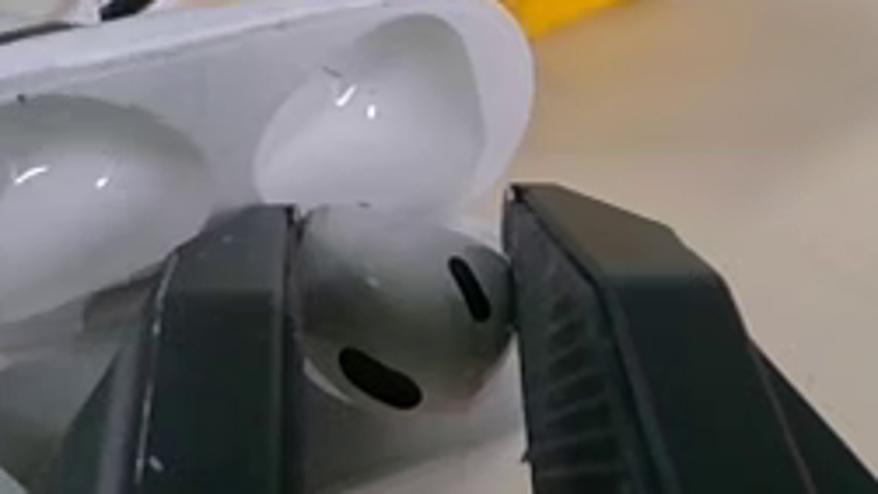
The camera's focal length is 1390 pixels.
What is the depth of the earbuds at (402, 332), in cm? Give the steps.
True span: about 1.3 cm
Endpoints: (397, 407), (411, 222)
Span in the image = sqrt((411 - 397)^2 + (407 - 222)^2) = 186 px
Depth = focal length * true span / span in the image = 1390 * 1.3 / 186 = 9.7 cm
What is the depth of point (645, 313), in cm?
7.4
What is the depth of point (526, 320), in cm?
8.9
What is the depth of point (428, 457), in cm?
10.5
